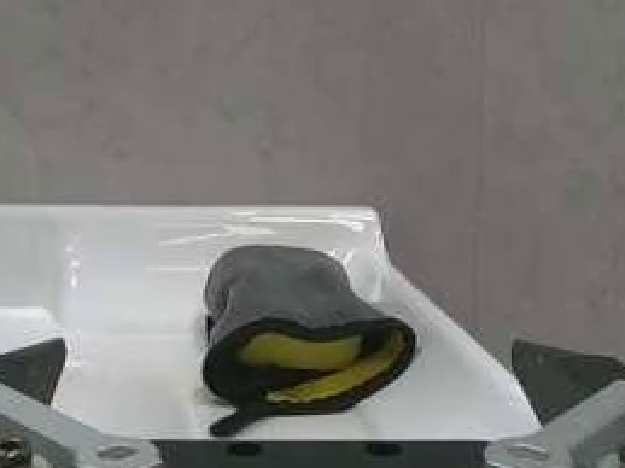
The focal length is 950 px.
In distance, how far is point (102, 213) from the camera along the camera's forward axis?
2.103 feet

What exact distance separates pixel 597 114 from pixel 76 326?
40.3cm

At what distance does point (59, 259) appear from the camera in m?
0.63

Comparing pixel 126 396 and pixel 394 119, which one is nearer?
pixel 126 396

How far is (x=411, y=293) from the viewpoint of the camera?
1.820 ft

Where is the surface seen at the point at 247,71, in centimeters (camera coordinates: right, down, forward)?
(-4.7, -11.5, 65.6)

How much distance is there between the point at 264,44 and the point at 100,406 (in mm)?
284

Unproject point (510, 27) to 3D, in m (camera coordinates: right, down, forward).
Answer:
(0.143, -0.150, 0.681)

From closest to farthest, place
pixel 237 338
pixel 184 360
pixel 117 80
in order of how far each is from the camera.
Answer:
pixel 237 338 → pixel 184 360 → pixel 117 80

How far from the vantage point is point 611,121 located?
705mm

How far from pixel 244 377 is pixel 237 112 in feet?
0.80

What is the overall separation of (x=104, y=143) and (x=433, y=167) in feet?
0.78

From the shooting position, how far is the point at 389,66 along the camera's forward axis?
671mm

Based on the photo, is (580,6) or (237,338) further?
(580,6)

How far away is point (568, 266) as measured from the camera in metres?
0.72

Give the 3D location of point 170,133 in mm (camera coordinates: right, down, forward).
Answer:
(-101, -71, 655)

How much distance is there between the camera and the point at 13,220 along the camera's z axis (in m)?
0.63

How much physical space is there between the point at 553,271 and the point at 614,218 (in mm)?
60

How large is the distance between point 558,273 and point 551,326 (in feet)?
0.14

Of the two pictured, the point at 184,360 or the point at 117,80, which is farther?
the point at 117,80

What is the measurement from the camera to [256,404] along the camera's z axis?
46.7 cm

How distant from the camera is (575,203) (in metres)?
0.71

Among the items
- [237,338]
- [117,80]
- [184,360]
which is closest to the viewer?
[237,338]
